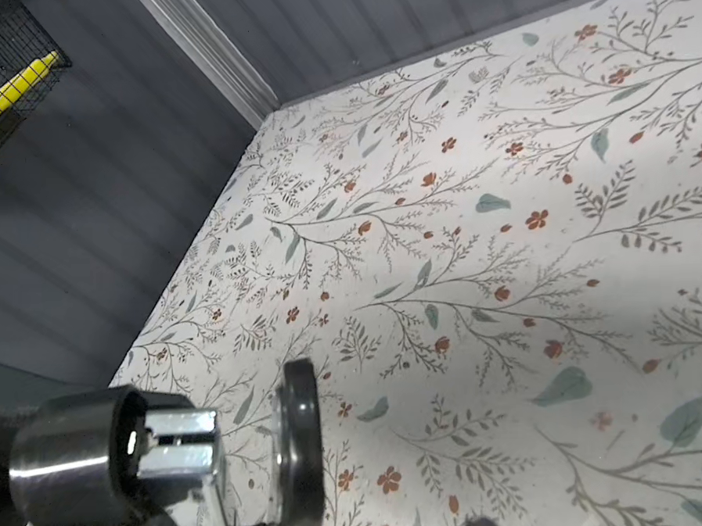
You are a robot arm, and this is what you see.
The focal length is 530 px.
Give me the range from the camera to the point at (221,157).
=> 84.0 centimeters
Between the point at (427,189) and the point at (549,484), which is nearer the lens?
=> The point at (549,484)
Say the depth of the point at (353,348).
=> 43.2 centimeters
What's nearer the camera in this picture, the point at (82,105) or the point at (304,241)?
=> The point at (304,241)
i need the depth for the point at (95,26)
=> 69.6 centimeters
